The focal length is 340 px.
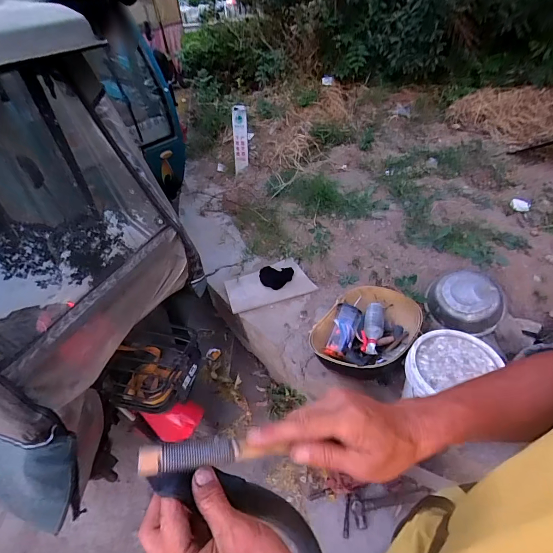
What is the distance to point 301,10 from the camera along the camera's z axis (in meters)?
2.284

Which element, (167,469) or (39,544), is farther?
(39,544)

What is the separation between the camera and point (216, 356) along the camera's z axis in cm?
176.0

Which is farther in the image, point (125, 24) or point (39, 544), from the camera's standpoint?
point (125, 24)

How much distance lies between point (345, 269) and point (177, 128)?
1324 mm

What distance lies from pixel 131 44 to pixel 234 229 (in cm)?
108.0

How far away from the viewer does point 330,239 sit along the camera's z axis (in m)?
1.562

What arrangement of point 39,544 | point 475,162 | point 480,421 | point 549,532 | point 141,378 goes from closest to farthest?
point 549,532 → point 480,421 → point 141,378 → point 39,544 → point 475,162

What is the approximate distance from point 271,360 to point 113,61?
6.282ft

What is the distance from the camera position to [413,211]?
157.4cm

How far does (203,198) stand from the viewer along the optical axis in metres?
2.117

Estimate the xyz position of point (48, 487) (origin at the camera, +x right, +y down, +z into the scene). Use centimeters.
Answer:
(-59.0, 54.6, 86.9)

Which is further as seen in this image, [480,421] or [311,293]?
[311,293]

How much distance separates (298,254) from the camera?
1613 mm

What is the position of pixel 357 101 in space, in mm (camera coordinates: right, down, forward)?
(619, -1335, 2560)

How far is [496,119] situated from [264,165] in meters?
1.492

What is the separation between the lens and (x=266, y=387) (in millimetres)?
1664

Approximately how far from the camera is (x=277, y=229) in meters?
1.804

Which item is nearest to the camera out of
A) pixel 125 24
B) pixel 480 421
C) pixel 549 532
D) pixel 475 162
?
pixel 549 532

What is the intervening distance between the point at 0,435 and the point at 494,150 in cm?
256.3

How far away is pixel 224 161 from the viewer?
2.487m

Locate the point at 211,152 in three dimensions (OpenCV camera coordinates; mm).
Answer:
(-493, -941, 2554)

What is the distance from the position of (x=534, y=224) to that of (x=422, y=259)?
0.564m
